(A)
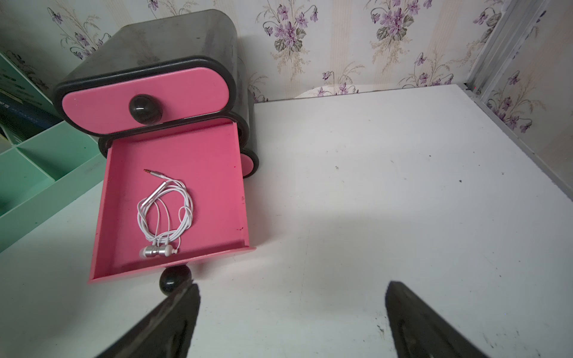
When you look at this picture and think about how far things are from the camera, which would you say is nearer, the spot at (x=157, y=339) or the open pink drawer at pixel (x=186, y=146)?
I'd say the spot at (x=157, y=339).
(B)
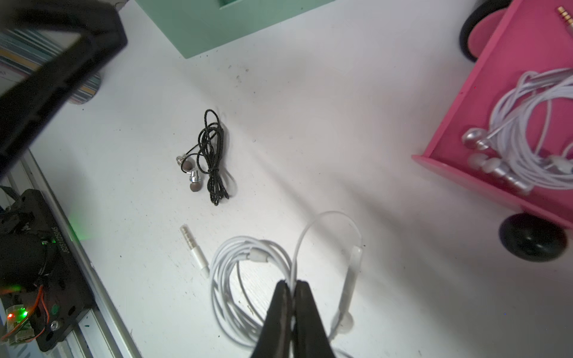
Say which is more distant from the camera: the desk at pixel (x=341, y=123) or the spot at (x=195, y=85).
The farther one is the spot at (x=195, y=85).
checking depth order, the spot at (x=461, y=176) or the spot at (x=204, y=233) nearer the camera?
Going with the spot at (x=461, y=176).
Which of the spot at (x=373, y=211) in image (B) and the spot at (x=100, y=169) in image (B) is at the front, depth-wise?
The closer one is the spot at (x=373, y=211) in image (B).
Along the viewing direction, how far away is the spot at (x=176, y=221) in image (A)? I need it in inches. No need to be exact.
I'd say 10 inches.
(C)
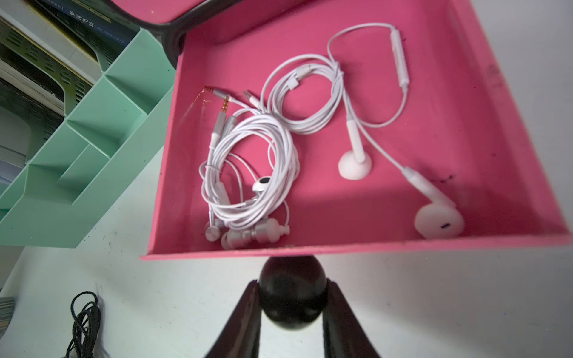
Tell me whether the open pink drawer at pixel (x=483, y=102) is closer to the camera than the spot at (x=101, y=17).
yes
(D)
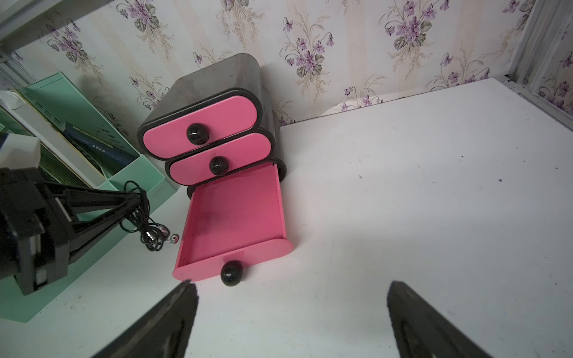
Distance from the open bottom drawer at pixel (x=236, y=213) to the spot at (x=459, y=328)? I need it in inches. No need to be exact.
The distance is about 13 inches.
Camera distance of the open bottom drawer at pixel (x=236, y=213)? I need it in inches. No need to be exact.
Depth: 14 inches.
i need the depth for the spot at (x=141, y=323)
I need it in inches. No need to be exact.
I'd say 3 inches.
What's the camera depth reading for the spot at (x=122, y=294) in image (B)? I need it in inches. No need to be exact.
Estimated at 9 inches.
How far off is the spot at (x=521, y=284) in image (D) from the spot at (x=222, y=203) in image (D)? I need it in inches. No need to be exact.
16 inches or so.
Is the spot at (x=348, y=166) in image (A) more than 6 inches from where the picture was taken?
yes
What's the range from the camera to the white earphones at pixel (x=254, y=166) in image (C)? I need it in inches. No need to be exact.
Estimated at 6 inches.
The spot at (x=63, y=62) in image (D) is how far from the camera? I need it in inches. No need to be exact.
Looks like 21 inches.
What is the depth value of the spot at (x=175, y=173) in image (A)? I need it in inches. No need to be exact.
It's about 11 inches away.
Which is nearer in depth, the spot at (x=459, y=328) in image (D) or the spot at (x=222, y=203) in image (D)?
Going with the spot at (x=459, y=328) in image (D).
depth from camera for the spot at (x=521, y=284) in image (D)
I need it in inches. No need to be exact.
About 8 inches.
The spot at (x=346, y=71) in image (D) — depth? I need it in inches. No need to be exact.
19 inches from the camera.
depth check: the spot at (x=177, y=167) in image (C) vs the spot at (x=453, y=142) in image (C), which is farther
I think the spot at (x=177, y=167) in image (C).
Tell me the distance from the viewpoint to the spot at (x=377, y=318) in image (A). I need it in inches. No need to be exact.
8 inches or so.
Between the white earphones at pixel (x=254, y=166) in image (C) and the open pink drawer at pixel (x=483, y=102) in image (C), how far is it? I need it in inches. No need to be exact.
~5 inches
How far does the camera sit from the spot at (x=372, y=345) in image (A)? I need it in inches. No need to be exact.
Roughly 8 inches from the viewpoint.
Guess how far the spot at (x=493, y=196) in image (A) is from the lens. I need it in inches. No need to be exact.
About 11 inches.
